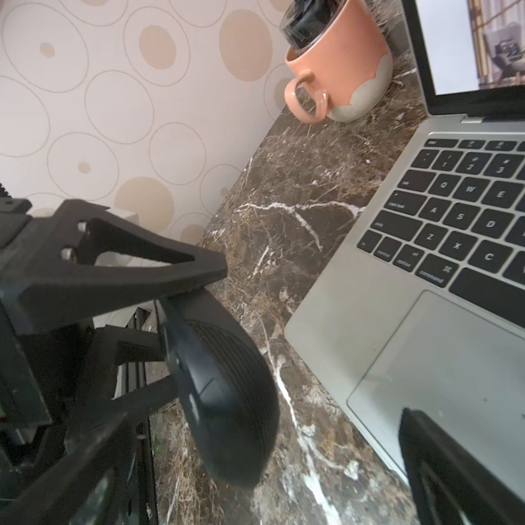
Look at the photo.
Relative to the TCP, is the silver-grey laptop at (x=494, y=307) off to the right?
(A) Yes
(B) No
A
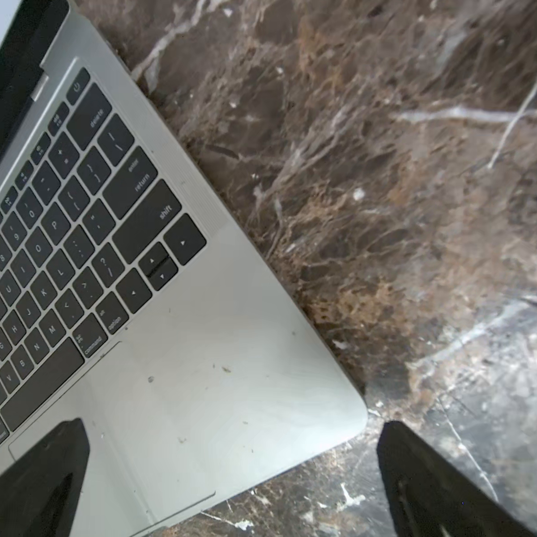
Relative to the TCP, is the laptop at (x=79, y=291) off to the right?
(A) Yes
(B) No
B
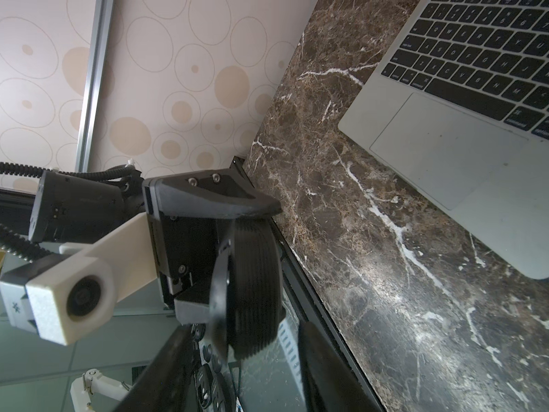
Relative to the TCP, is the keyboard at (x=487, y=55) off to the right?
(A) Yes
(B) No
A
